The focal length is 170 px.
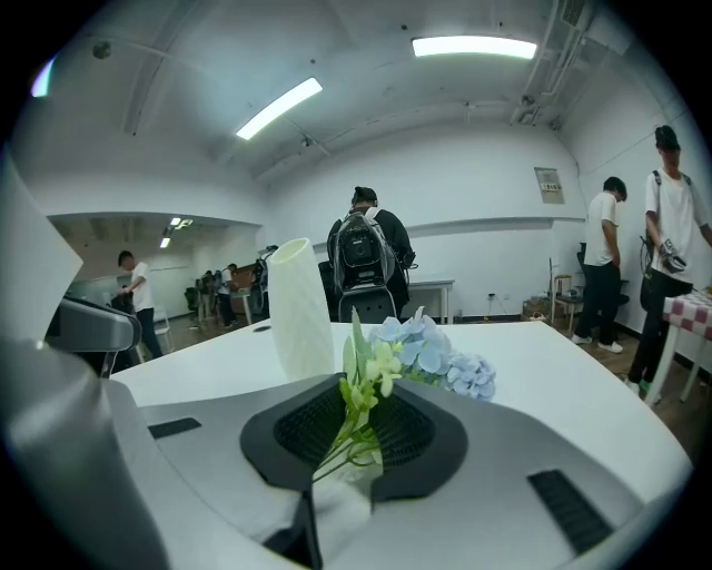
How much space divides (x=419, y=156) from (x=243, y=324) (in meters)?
4.58

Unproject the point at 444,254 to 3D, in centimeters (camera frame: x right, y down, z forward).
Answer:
(126.1, -50.3, 221.6)

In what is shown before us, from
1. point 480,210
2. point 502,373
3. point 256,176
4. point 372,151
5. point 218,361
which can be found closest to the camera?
point 502,373

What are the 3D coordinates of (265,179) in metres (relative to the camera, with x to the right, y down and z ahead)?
(-1.896, -2.288, 2.881)

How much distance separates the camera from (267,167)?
2.55 meters

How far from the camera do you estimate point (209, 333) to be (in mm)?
2802

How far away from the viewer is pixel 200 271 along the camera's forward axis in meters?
3.98

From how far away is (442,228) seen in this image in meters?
2.16

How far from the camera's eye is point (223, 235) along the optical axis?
386.3 cm

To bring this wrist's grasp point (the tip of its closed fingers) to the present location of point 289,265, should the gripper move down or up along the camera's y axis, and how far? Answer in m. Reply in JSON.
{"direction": "up", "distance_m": 0.078}

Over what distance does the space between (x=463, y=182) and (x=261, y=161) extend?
3.52 metres

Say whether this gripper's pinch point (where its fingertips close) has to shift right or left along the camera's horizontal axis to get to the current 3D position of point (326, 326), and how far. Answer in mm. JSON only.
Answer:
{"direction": "left", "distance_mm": 28}

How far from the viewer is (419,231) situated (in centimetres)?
229.1

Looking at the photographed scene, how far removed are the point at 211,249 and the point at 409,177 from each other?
564.9 centimetres

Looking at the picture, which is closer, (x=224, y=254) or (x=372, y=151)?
(x=372, y=151)

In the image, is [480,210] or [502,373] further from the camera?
[480,210]

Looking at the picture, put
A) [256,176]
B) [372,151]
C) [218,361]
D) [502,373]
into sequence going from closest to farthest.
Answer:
[502,373], [218,361], [372,151], [256,176]

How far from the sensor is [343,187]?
2548 mm

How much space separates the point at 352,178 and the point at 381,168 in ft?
1.63

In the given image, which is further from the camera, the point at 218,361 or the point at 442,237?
the point at 442,237

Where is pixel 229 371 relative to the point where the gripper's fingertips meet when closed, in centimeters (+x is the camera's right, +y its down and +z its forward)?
(-24.9, 11.3, 16.6)

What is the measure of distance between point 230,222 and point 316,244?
5.566ft

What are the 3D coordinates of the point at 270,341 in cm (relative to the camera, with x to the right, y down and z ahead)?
(-23.6, 14.3, 42.4)

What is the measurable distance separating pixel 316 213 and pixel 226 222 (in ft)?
5.56

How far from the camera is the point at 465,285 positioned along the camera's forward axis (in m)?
2.16

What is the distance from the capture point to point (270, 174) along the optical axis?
2749mm

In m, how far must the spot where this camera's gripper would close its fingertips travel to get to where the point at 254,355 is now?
0.34
